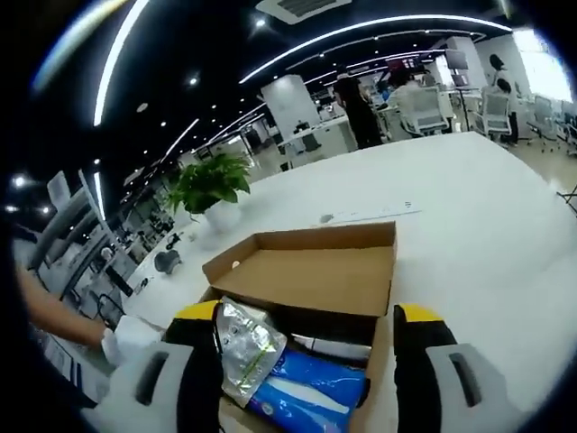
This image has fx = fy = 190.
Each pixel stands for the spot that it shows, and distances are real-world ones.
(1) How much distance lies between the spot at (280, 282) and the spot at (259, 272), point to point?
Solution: 2.4 inches.
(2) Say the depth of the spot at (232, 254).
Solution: 14.1 inches.
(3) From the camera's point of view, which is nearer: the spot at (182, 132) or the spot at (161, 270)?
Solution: The spot at (161, 270).
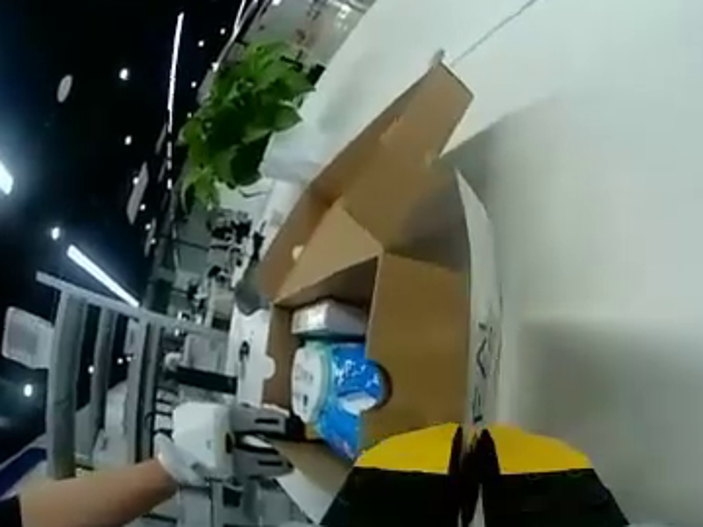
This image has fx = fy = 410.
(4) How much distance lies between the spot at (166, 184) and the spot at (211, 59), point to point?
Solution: 79.3 inches.
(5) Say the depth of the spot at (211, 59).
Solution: 223.1 inches.
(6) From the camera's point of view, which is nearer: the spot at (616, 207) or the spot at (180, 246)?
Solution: The spot at (616, 207).
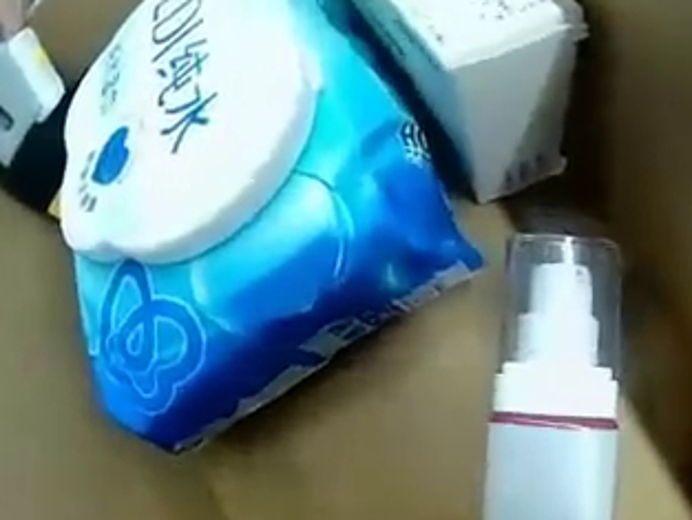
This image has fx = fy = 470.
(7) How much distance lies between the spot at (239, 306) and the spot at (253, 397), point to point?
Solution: 1.3 inches.
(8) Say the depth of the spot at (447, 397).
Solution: 4.5 inches.
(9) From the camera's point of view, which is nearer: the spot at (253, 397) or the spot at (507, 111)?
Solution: The spot at (507, 111).
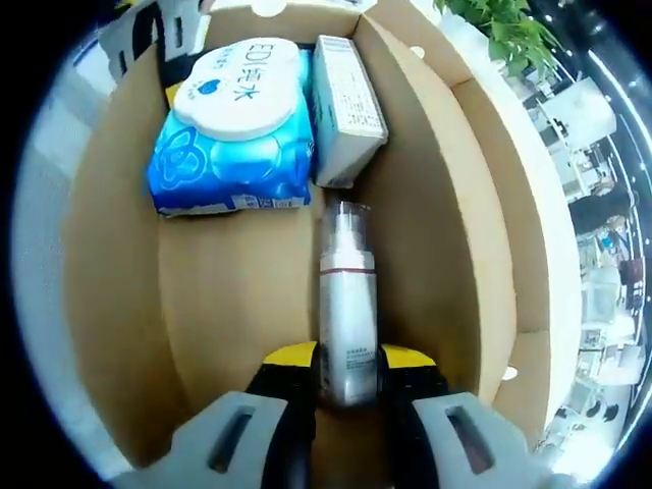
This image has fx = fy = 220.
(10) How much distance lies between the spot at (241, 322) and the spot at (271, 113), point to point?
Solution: 4.6 inches.
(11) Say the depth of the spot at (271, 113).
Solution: 3.2 inches.
